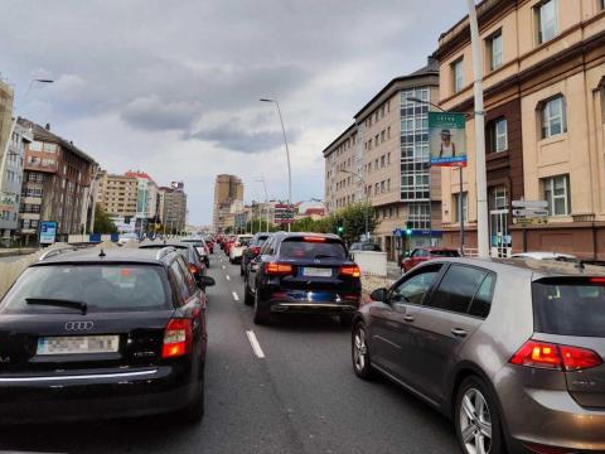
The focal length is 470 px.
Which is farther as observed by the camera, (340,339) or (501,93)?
(501,93)

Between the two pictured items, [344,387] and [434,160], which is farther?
[434,160]

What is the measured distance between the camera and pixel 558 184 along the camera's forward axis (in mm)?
21000

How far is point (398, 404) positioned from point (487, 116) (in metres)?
24.8

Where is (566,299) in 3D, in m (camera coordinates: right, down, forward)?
(1.78, 0.49, 3.07)

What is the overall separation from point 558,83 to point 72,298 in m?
22.7

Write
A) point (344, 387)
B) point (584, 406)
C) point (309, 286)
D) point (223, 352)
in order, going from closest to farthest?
point (584, 406) → point (344, 387) → point (223, 352) → point (309, 286)

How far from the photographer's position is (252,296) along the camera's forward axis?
12026 mm

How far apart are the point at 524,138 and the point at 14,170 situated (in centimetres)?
8074

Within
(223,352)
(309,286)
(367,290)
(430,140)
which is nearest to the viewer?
(223,352)

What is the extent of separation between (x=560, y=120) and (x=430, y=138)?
1357cm

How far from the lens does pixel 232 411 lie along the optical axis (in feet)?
14.7

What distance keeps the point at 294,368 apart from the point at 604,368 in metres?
3.94

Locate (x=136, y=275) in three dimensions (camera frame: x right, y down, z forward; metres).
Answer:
(-1.44, 0.42, 4.20)

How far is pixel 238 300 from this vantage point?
1301 centimetres

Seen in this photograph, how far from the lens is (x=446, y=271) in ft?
14.1

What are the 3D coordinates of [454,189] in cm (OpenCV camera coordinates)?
(945, -231, 2870)

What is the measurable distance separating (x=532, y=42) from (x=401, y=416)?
23.3m

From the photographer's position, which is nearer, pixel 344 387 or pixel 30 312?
pixel 30 312

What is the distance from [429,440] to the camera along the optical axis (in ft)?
12.5

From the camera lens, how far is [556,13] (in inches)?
830

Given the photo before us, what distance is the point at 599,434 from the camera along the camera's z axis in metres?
2.64

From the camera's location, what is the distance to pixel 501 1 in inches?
950
